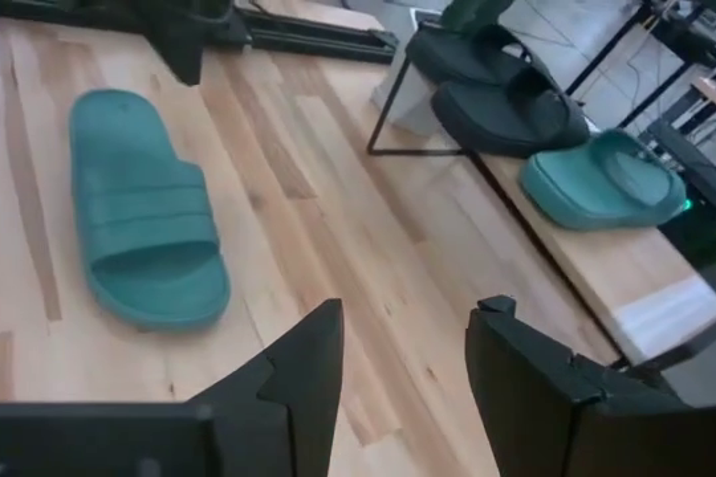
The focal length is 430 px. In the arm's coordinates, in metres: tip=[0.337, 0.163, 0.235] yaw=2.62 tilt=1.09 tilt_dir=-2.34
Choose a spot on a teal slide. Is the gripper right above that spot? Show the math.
Teal slide: pixel (157, 277)
Spot straight below the gripper: below the picture
Gap right in the picture ≈ -0.076 m
Gap up in the picture ≈ 0.130 m
Picture right, in the arm's axes = (cos(yaw), sin(yaw)) = (cos(2.62), sin(2.62)) = (-0.867, 0.498)
Picture up, in the arm's axes = (-sin(yaw), cos(yaw)) = (-0.498, -0.867)
Move = gap right · picture right + gap up · picture up = -0.076 · (-0.867, 0.498) + 0.130 · (-0.498, -0.867) = (0.001, -0.151) m
New position = tip + move = (0.337, 0.163) + (0.001, -0.151) = (0.338, 0.012) m
Distance to move = √(0.001² + (-0.151)²) = 0.151 m
Lined up (within 0.02 m)? 0.151 ≥ 0.02, so no
